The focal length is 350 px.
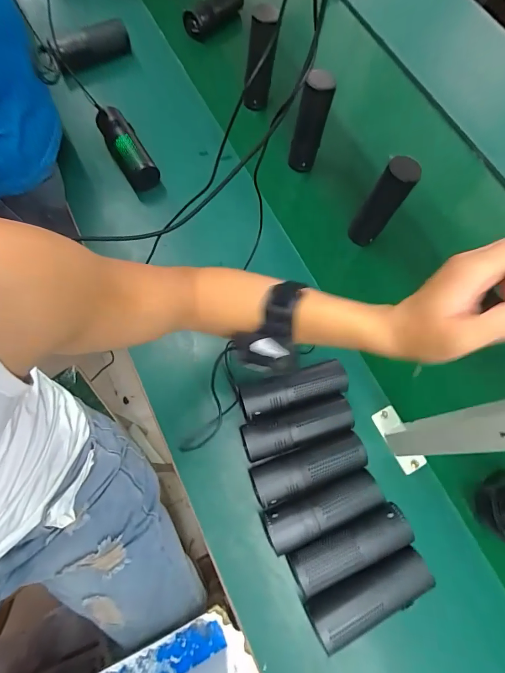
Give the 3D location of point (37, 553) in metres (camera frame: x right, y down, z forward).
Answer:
(-0.270, 0.273, 0.443)

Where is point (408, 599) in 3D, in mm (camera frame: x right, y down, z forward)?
(197, 333, 446)

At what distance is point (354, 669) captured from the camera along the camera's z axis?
1.484 ft

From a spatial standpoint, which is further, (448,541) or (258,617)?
(448,541)

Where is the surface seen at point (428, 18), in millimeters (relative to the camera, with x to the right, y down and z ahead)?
(524, -948, 1049)

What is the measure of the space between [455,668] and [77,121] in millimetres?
1064

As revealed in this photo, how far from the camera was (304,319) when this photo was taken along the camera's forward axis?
323 millimetres

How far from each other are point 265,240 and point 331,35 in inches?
36.62

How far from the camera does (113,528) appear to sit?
472 millimetres

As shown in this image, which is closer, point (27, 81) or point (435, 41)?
point (27, 81)

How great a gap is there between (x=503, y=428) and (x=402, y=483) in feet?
1.111

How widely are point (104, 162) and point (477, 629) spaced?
101.2cm

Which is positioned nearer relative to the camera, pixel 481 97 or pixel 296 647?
pixel 296 647

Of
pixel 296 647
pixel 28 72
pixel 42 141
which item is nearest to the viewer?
pixel 296 647

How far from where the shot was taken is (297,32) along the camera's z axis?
4.060 feet

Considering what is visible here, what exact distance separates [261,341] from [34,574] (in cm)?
44.6

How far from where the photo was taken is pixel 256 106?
30.41 inches

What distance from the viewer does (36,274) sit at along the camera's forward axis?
0.198 meters

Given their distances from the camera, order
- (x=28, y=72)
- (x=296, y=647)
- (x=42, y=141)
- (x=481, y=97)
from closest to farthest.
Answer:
(x=296, y=647), (x=28, y=72), (x=42, y=141), (x=481, y=97)

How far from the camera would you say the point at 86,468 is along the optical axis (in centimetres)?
45.5

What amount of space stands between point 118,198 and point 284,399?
58.1 centimetres

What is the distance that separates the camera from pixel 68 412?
458mm

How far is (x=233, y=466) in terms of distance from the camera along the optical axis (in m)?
0.528
